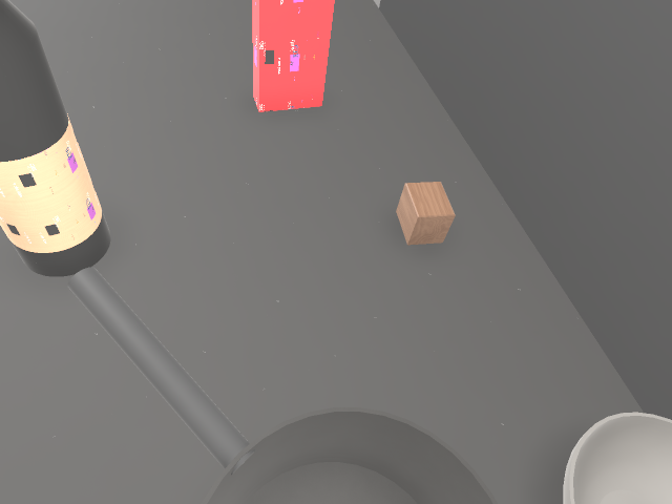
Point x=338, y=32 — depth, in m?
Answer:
0.872 m
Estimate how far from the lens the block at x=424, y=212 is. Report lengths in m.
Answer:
0.554 m
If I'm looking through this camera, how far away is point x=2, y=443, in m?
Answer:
0.406 m
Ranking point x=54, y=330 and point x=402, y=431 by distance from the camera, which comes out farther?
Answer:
Point x=54, y=330
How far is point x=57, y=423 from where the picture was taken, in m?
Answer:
0.420 m
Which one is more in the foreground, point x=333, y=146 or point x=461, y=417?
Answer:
Point x=461, y=417
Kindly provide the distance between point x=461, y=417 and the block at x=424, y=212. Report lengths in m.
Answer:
0.218 m
